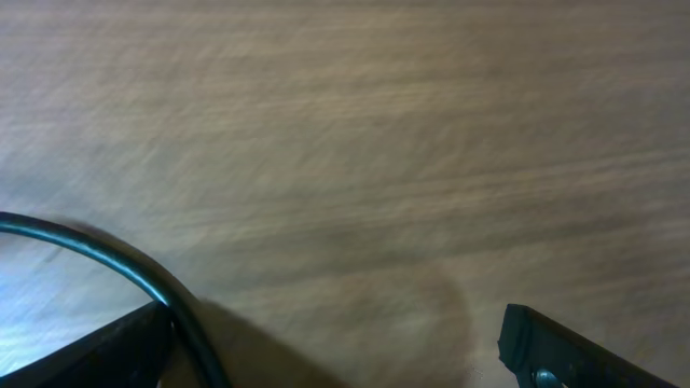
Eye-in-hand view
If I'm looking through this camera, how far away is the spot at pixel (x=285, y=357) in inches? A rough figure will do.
4
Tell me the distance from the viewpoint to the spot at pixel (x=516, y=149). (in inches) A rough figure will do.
6
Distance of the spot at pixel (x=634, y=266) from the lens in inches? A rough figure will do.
5
